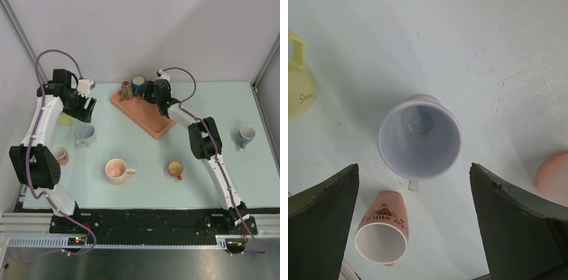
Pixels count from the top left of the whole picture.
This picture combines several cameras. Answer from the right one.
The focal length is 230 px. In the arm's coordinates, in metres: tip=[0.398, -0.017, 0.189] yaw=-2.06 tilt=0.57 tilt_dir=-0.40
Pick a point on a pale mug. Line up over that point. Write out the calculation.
Pale mug: at (420, 137)
Going straight down, the gripper lands at: (421, 116)
Offset right in the picture ≈ -0.001 m
Offset up in the picture ≈ -0.028 m
Picture right, in the arm's axes = (cos(yaw), sin(yaw)) = (cos(-2.06), sin(-2.06)) = (-0.470, -0.883)
Picture up, in the arm's axes = (-sin(yaw), cos(yaw)) = (0.883, -0.470)
Move = offset right × picture right + offset up × picture up = -0.001 × (-0.470, -0.883) + (-0.028) × (0.883, -0.470) = (-0.024, 0.014) m
New position = tip + move = (0.398, -0.017) + (-0.024, 0.014) = (0.374, -0.003) m
Length of the move = √((-0.024)² + 0.014²) = 0.028 m
Lined up before moving (within 0.02 m)? 0.028 ≥ 0.02, so no
